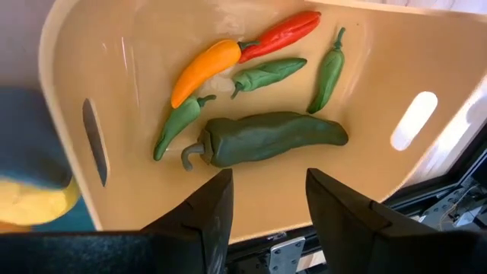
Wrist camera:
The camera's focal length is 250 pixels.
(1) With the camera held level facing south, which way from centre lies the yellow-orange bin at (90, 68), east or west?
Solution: east
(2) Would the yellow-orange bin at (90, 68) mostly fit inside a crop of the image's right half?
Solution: no
